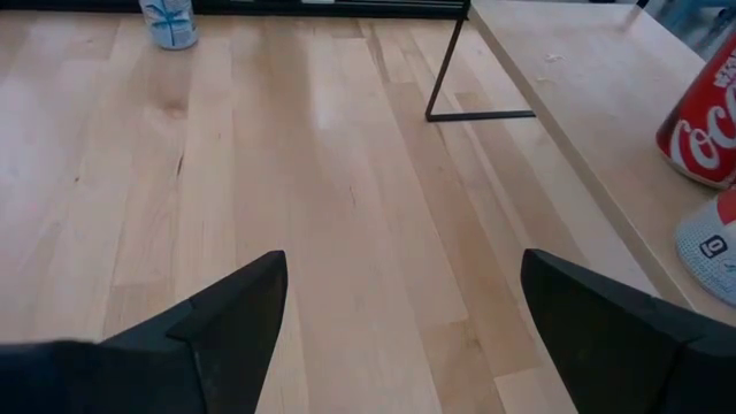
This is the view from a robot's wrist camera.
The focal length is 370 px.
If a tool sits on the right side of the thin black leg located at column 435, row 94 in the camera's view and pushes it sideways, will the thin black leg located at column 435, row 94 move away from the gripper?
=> No
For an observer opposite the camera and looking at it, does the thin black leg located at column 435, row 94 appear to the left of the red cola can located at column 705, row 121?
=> No
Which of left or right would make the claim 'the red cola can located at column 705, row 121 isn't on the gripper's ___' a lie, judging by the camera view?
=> Right
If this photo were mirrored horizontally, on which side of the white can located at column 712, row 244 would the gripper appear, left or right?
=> Right
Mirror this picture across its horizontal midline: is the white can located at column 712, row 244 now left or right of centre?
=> Right
